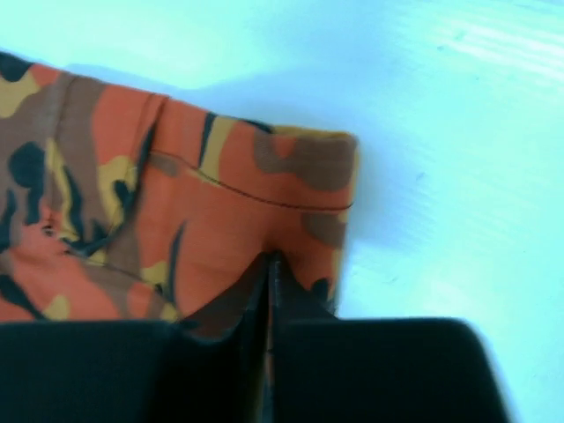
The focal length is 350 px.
How much distance separates the camera from point (408, 43) in centimetres?
=> roughly 14.5 cm
How much distance separates the camera from point (177, 91) in centimetres?
=> roughly 18.5 cm
How much distance separates the camera from point (352, 176) in centimetres?
=> roughly 14.7 cm
How much distance separates the camera from point (531, 167) in centimetres?
=> roughly 14.3 cm
How much distance separates the camera from point (388, 74) in centimetres?
=> roughly 15.0 cm
